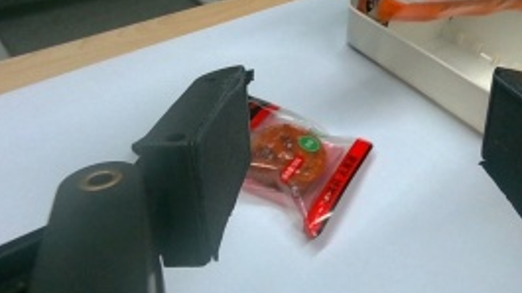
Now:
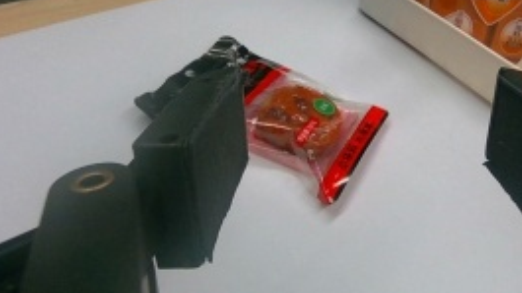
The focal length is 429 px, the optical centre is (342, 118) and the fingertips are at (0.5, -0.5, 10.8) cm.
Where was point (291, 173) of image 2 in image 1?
[278, 209]
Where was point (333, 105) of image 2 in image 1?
[319, 141]
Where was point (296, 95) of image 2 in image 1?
[282, 133]
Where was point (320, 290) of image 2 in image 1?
out of view
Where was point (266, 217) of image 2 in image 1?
[255, 252]
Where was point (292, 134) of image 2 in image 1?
[277, 172]
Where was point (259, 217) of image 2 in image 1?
[248, 253]
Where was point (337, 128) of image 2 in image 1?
[322, 164]
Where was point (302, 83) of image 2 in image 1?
[289, 121]
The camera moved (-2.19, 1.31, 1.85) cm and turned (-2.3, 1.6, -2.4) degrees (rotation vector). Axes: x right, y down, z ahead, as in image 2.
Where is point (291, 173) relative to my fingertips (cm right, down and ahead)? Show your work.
Match in image 1: (278, 209)
Lens distortion: small
With the camera's turn undone = (278, 209) rotated by (2.3, -1.6, 2.4) degrees = (263, 189)
Disparity in x = 263 - 291 = -28 px
Pixels from centre = 263 - 342 = -79 px
Depth = (focal length * move right - pixels from centre * move ahead) / disparity = (429 * (-2.19) - (-79) * 1.85) / (-28) = (-939.51 - (-146.15)) / (-28) = -793.36 / (-28) = 28.3 cm
Right of the camera = (x - centre x) * depth / focal length = (291 - 342) * 28.3 / 429 = -3.4 cm
Down from the camera = (y - centre y) * depth / focal length = (173 - 118) * 28.3 / 429 = 3.6 cm
From the fingertips = (right, down, depth) - fingertips = (-3.4, 3.6, 28.3) - (0.5, -0.5, 10.8) = (-3.9, 4.1, 17.5) cm
Between the fingers? no
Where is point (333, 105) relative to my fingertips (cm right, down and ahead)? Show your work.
Match in image 1: (319, 141)
Lens distortion: small
With the camera's turn undone = (319, 141) rotated by (2.3, -1.6, 2.4) degrees = (306, 123)
Disparity in x = 306 - 333 = -27 px
Pixels from centre = 306 - 342 = -36 px
Depth = (focal length * move right - pixels from centre * move ahead) / disparity = (429 * (-2.19) - (-36) * 1.85) / (-27) = (-939.51 - (-66.6)) / (-27) = -872.91 / (-27) = 32.3 cm
Right of the camera = (x - centre x) * depth / focal length = (333 - 342) * 32.3 / 429 = -0.7 cm
Down from the camera = (y - centre y) * depth / focal length = (105 - 118) * 32.3 / 429 = -1.0 cm
From the fingertips = (right, down, depth) - fingertips = (-0.7, -1.0, 32.3) - (0.5, -0.5, 10.8) = (-1.2, -0.5, 21.5) cm
Between the fingers? no
